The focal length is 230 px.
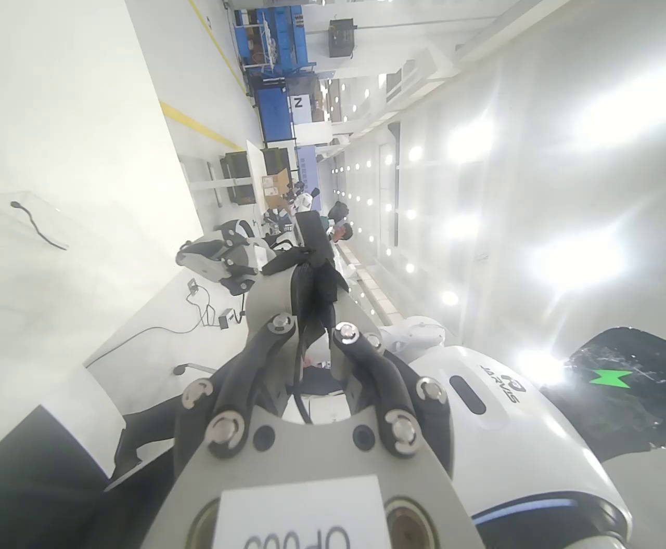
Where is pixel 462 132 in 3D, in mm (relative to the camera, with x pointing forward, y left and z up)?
(4526, -2776, 2737)

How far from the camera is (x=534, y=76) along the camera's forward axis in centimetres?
348.7

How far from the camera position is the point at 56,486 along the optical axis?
48.9 cm

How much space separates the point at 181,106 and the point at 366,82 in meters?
5.813

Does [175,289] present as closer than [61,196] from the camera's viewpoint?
No

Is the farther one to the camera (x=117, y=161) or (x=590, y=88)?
(x=590, y=88)

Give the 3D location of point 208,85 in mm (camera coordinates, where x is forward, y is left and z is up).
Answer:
(2775, 1337, 2237)

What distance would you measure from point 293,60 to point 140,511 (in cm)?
660.1

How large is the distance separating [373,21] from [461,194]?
382.3 centimetres

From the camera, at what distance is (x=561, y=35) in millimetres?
3175

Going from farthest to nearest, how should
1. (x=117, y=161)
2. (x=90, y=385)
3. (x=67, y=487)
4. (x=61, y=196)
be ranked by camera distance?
(x=90, y=385), (x=67, y=487), (x=117, y=161), (x=61, y=196)

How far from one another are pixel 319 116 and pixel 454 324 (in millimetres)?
6215

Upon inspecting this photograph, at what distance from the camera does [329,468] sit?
0.183 ft

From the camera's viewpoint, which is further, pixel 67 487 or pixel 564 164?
pixel 564 164

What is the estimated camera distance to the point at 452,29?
4.486 metres

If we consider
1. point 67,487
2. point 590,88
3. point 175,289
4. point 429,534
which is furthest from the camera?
point 590,88

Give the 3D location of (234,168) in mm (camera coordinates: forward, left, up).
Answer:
(2886, 1068, 1294)

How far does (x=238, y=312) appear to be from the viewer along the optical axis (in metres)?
2.693

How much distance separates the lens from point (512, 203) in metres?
3.855

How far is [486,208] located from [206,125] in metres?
4.633

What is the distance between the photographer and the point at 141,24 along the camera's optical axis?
5.417 feet

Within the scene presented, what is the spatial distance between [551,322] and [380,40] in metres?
6.155

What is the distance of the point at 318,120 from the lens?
20.457ft
